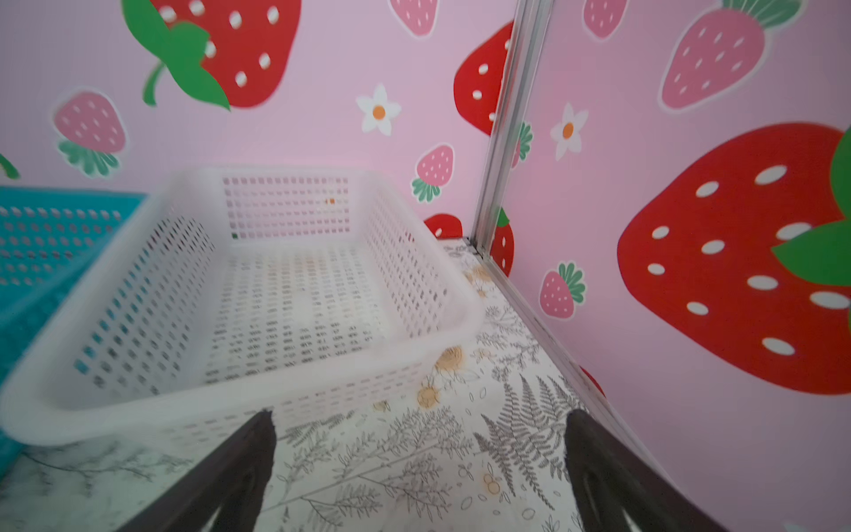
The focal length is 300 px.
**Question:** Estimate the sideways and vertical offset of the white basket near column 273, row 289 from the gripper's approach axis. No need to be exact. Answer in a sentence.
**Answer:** To line the gripper up with the white basket near column 273, row 289 in its own frame, it should move 7 inches to the left and 4 inches down.

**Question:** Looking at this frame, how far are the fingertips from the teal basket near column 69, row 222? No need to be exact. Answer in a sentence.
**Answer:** The distance from the fingertips to the teal basket near column 69, row 222 is 16 inches.

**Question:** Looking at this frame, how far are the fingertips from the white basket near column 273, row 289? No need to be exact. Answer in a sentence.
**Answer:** The distance from the fingertips to the white basket near column 273, row 289 is 13 inches.

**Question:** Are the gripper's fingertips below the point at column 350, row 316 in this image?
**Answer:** Yes.

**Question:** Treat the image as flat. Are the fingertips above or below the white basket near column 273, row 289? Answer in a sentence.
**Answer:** The fingertips appear below the white basket near column 273, row 289 in the image.

